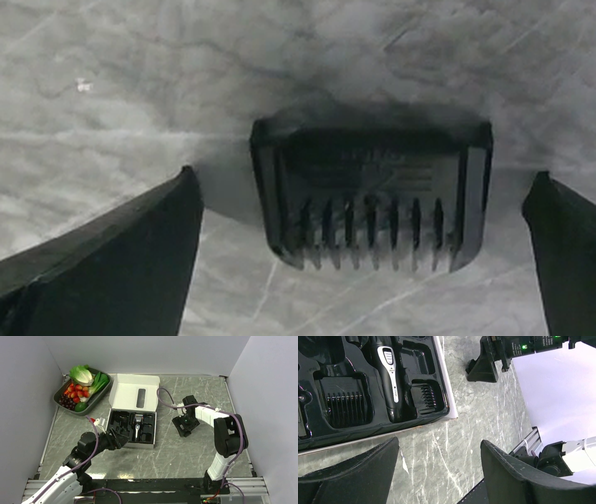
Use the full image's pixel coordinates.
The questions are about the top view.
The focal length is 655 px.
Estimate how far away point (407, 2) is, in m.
0.122
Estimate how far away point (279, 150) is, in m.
0.133
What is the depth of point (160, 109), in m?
0.139
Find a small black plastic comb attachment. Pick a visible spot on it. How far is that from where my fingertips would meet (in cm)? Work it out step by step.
Where the fingertips would meet: pixel (361, 195), depth ≈ 14.9 cm
Small black plastic comb attachment: pixel (372, 192), depth ≈ 13.9 cm
Forward = object depth − fingertip depth = 13.9 − 14.9 = -1.0 cm
Right of the fingertips ≈ 0.3 cm
Down from the fingertips ≈ -0.2 cm
Straight-line distance = √(forward² + right² + down²) = √((-1.0)² + 0.3² + (-0.2)²) = 1.1 cm
